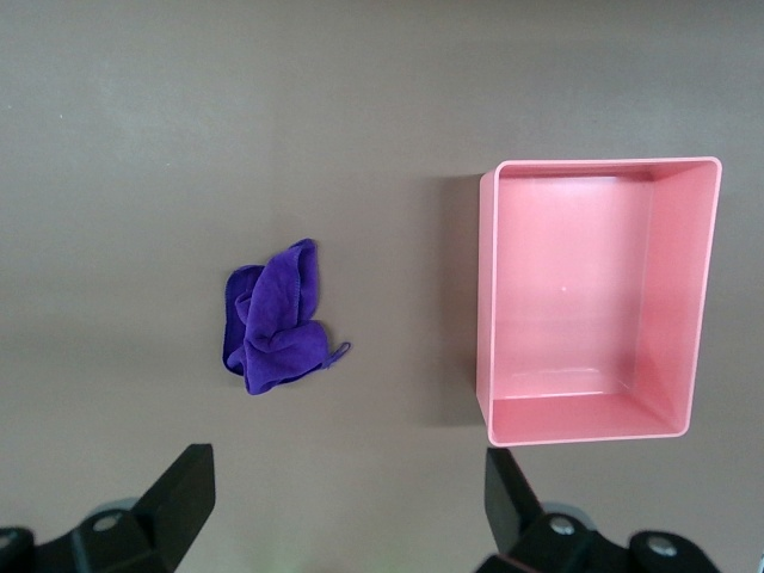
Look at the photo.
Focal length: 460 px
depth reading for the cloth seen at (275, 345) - 54.3 cm
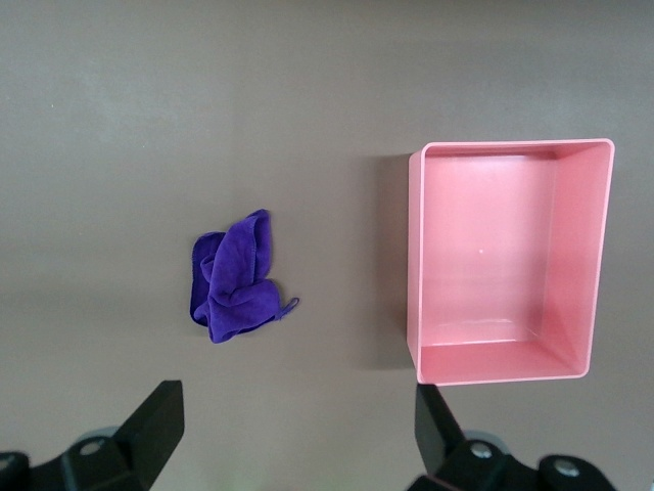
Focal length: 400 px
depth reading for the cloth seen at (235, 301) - 54.6 cm
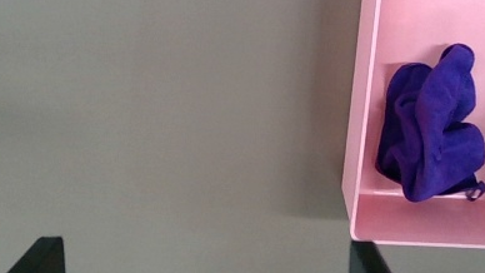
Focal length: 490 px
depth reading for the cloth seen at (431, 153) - 52.5 cm
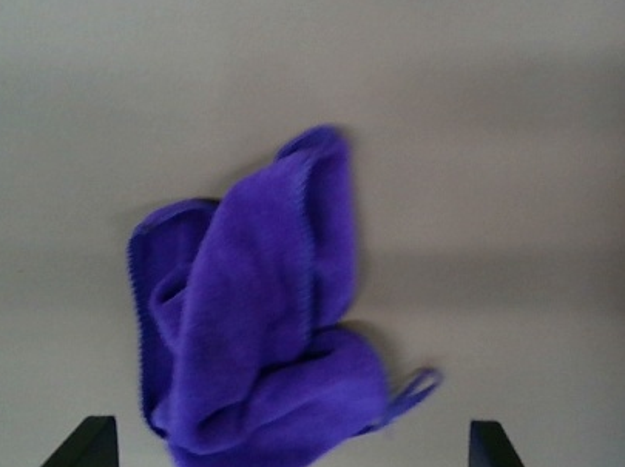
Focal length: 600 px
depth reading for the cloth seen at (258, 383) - 27.3 cm
